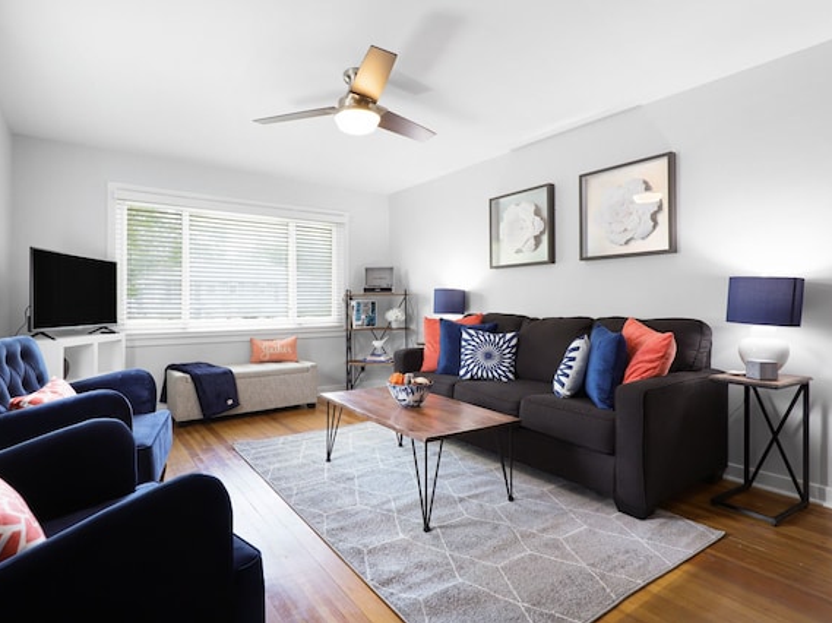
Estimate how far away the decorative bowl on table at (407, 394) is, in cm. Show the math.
Edge pixels: (388, 391), (428, 391)
Actual size ≈ 23.0 cm
Size in the image = 428 − 388 = 40 px
Focal length ≈ 460 px
Distance from the camera = focal length × actual size ÷ size in the image = 460 × 23.0 ÷ 40 = 264.5 cm
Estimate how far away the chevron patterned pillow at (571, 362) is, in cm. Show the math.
Edge pixels: (579, 336), (566, 398)
Actual size ≈ 37.4 cm
Size in the image = √((579 − 566)² + (398 − 336)²) = 63 px
Distance from the camera = focal length × actual size ÷ size in the image = 460 × 37.4 ÷ 63 = 273.1 cm
